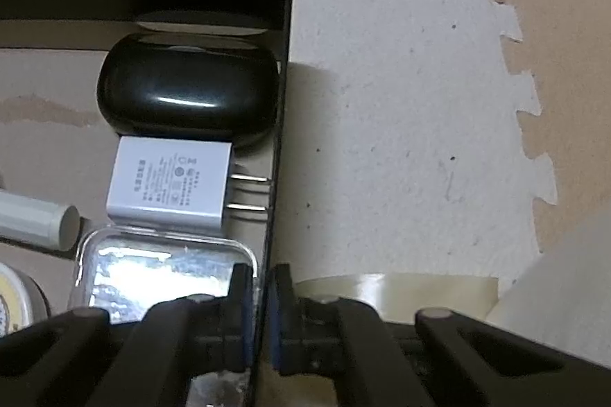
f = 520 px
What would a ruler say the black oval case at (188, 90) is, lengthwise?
7.9 cm
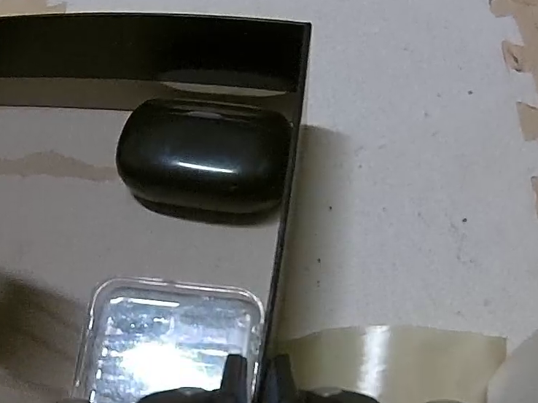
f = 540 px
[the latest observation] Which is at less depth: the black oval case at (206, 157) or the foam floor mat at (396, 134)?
the black oval case
